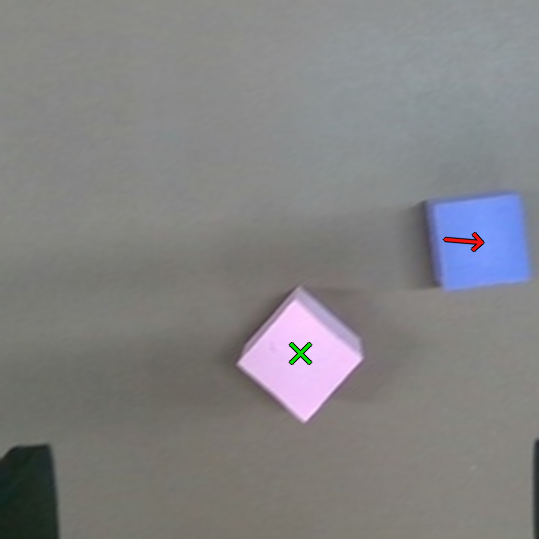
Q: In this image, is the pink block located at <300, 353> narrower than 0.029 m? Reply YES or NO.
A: NO
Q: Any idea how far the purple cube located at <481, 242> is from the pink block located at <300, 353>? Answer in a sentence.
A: The actual distance between the purple cube located at <481, 242> and the pink block located at <300, 353> is close to 0.143 m.
